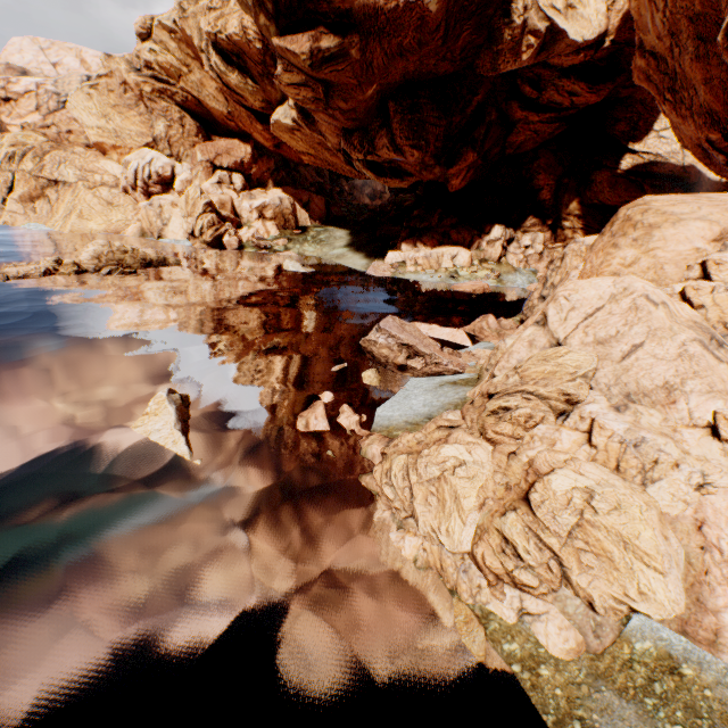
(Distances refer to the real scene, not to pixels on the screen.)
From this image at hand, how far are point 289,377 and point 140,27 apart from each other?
73140mm

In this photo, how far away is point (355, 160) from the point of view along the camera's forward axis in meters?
43.5

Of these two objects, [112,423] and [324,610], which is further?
[112,423]

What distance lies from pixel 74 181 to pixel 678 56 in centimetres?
8369

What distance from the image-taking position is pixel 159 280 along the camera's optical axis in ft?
105

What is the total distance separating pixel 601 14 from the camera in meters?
30.0

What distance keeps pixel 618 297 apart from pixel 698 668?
7.23m

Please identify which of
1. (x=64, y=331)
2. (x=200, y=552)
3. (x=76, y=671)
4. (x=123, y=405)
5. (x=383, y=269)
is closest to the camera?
(x=76, y=671)

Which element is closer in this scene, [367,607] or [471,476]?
[367,607]

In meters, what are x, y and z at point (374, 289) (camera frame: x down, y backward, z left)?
(-7.33, -35.81, -1.06)

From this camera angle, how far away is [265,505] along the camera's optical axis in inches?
365

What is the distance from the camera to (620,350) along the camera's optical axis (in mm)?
8430

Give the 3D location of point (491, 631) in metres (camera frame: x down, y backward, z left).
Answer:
(5.03, -6.83, -2.40)

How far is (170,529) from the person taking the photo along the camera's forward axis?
27.5ft

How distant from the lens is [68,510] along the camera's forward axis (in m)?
8.64

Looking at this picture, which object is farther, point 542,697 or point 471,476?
point 471,476

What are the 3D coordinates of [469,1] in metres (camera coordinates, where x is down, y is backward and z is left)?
(-27.23, -27.36, -7.91)

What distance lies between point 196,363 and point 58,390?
499 centimetres

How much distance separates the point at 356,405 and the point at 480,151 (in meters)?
36.8

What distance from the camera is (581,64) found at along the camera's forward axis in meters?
32.8

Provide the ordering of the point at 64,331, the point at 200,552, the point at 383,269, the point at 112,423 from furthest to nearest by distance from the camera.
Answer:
the point at 383,269
the point at 64,331
the point at 112,423
the point at 200,552

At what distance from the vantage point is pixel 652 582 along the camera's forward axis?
6016mm

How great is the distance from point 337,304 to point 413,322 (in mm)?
7740
